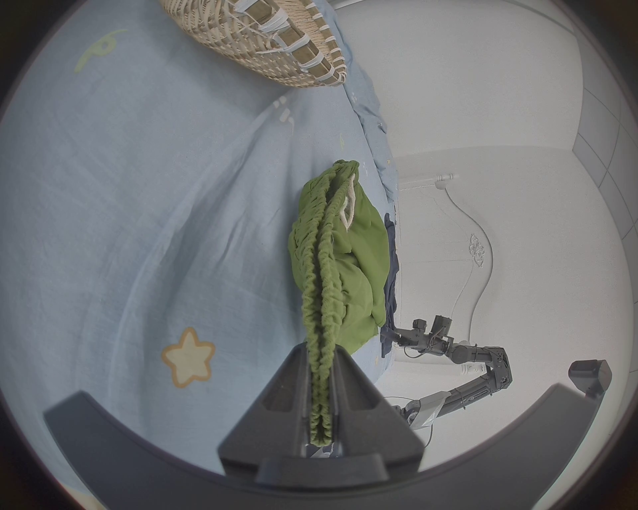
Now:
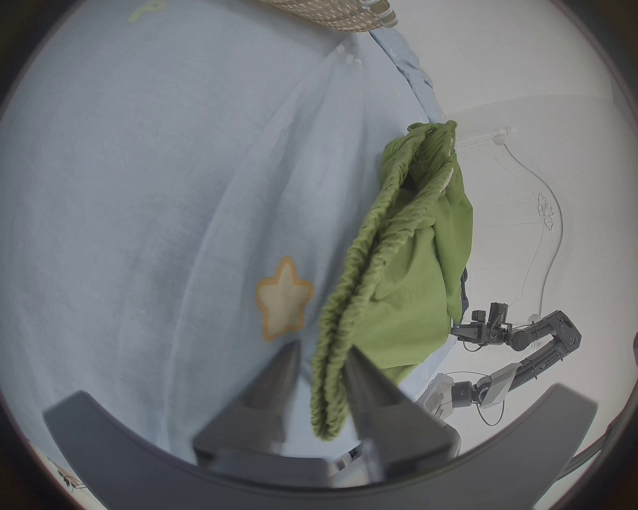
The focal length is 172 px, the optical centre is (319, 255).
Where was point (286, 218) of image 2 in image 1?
[181, 301]
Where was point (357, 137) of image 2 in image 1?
[269, 206]
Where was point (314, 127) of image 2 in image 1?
[219, 207]
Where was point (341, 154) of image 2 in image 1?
[245, 229]
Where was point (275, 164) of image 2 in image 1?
[173, 255]
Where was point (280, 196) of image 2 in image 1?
[176, 283]
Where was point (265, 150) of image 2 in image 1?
[165, 242]
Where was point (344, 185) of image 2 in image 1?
[243, 260]
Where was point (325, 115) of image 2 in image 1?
[236, 189]
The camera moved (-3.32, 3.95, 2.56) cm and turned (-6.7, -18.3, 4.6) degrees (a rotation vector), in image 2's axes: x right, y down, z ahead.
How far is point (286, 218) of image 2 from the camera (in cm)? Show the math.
Same point in image 1: (181, 301)
Lens distortion: too large to triangulate
Depth by eye ~ 8.2 cm
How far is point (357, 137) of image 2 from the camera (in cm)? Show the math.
Same point in image 1: (269, 206)
Lens distortion: too large to triangulate
Depth by eye ~ 12.9 cm
